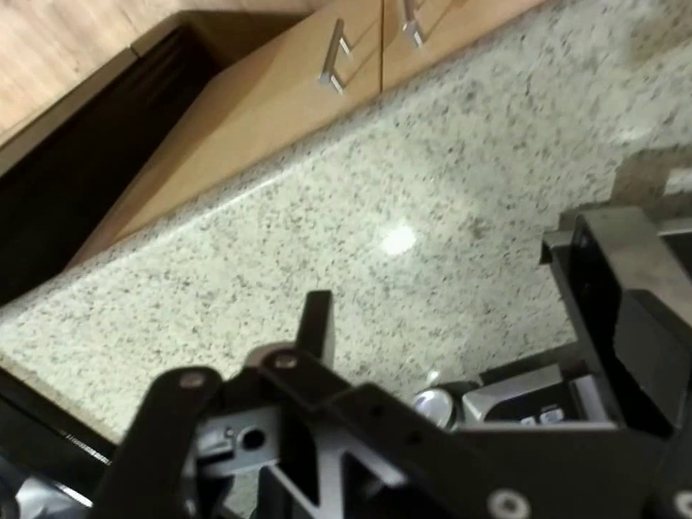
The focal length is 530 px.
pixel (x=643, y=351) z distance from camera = 0.142 m
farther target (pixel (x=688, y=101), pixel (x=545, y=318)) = pixel (x=545, y=318)
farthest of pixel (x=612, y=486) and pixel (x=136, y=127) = pixel (x=136, y=127)
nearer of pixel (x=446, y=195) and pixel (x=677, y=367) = pixel (x=677, y=367)
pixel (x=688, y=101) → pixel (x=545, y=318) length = 0.196 m
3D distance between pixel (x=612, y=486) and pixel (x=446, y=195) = 0.302 m
